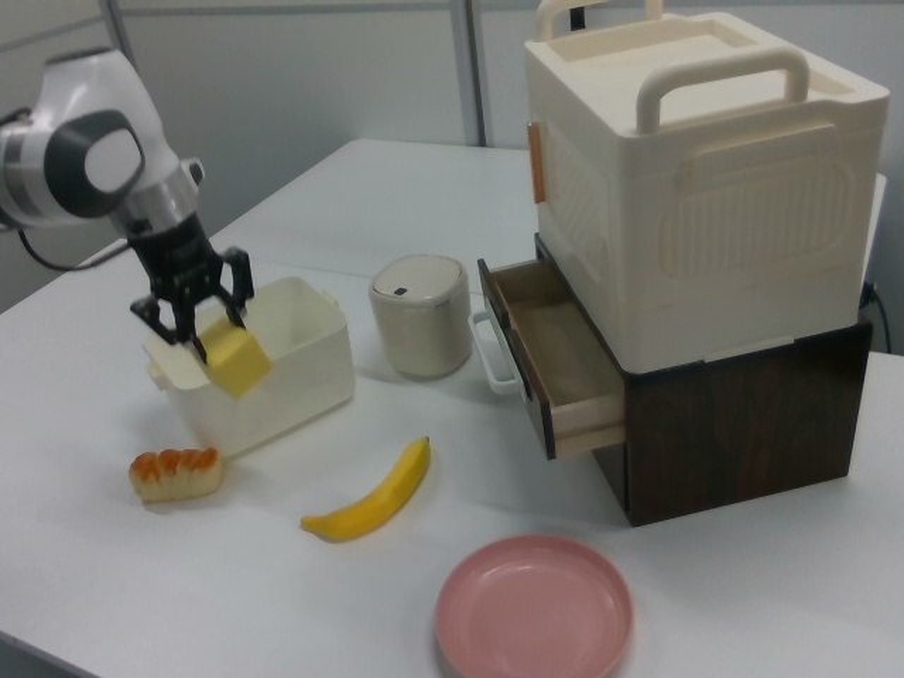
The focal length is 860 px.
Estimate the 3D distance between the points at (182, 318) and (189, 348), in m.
0.04
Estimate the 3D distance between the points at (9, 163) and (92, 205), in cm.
7.4
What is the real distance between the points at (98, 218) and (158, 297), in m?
0.16
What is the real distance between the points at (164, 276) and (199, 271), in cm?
4.8
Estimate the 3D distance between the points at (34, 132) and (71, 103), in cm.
4.2
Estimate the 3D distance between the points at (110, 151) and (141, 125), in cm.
6.6
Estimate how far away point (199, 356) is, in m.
0.98
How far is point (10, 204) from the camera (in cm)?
75.5
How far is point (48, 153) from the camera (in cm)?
72.9
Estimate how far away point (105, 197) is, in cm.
76.5
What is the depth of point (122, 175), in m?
0.78
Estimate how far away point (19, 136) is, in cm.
74.5
